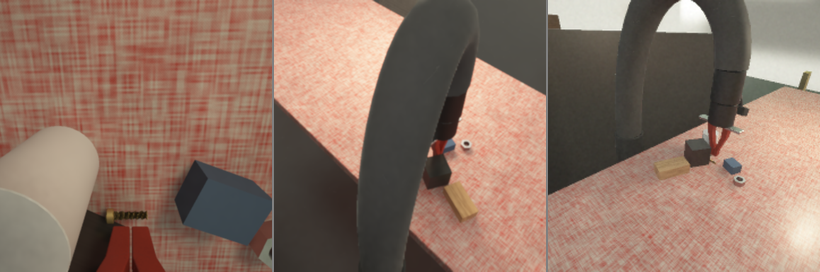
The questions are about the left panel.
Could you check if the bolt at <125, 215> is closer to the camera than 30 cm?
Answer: Yes
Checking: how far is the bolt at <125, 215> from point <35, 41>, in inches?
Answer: About 4 in
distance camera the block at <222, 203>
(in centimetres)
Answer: About 11 cm
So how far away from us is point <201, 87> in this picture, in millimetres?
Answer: About 120 mm
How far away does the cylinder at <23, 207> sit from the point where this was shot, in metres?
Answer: About 0.06 m
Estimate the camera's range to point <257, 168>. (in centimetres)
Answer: About 14 cm
